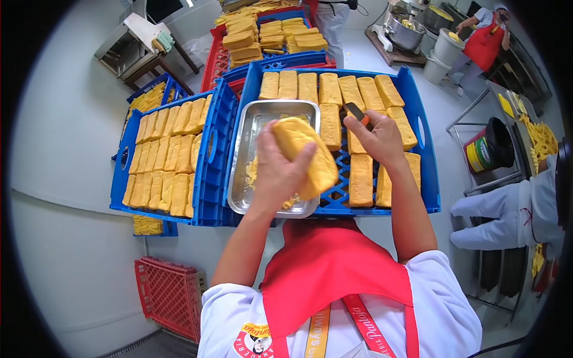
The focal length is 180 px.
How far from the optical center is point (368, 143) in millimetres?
288

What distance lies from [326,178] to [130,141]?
0.848m

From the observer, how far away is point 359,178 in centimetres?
44.2

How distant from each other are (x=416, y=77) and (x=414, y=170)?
2.378 meters

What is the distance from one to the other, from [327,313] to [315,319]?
1.7 centimetres

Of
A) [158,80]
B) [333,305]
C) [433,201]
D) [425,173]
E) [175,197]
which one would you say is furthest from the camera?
[158,80]

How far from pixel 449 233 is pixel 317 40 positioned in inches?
72.14

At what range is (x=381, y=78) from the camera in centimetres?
49.2

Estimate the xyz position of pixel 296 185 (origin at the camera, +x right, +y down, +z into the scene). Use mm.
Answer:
(9, 2, 281)

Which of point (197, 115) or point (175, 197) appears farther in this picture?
point (197, 115)

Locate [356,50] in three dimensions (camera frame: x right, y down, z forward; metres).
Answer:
(0.773, -1.582, 1.640)

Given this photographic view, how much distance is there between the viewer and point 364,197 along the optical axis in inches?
16.51

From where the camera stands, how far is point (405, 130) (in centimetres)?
45.1

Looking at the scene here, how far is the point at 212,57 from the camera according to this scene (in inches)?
34.24

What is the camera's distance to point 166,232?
50.93 inches

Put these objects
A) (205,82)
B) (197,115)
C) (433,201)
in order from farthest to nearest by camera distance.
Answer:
(205,82), (197,115), (433,201)

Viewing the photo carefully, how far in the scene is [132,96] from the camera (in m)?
1.243

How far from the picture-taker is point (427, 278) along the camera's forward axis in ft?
0.662

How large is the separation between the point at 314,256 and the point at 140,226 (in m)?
1.749

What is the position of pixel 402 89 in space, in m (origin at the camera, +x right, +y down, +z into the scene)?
(0.400, -0.339, 0.503)

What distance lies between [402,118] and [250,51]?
0.685 m

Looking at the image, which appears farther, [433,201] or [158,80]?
[158,80]
